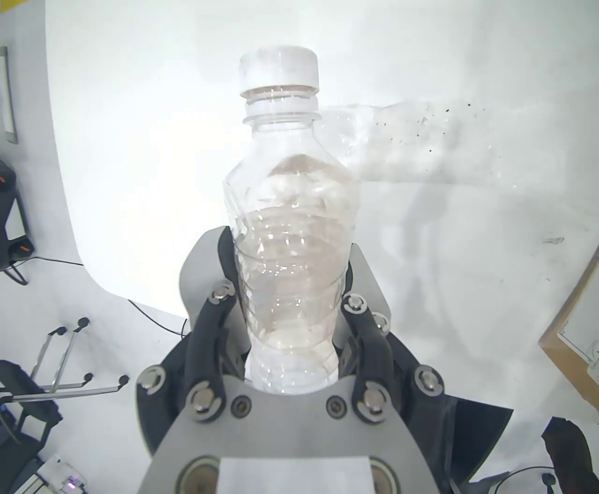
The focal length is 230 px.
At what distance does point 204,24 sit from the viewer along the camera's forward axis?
0.461 feet

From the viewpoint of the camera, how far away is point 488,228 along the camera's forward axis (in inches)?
5.45

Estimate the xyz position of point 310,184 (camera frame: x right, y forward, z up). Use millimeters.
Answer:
(7, 87, 25)

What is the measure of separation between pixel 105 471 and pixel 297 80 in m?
3.77

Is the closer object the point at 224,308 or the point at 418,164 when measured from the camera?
the point at 224,308

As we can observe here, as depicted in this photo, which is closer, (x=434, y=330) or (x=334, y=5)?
(x=334, y=5)

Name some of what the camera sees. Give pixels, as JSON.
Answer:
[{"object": "clear plastic bottle", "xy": [290, 197]}]

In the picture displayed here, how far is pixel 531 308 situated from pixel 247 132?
23.9cm

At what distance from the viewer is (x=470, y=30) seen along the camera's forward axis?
107 mm

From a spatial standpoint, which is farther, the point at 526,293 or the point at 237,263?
the point at 526,293

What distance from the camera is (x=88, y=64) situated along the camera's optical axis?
17.2 centimetres

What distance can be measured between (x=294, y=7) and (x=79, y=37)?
0.19 m

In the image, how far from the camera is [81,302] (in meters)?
1.34

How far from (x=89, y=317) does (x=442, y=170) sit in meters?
1.92

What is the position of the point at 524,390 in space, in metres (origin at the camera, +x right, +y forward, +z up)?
(0.196, 0.168, -0.118)

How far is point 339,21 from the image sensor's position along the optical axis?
12.2 cm

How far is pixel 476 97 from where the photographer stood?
0.386ft

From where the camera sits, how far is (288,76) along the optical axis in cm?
8.0
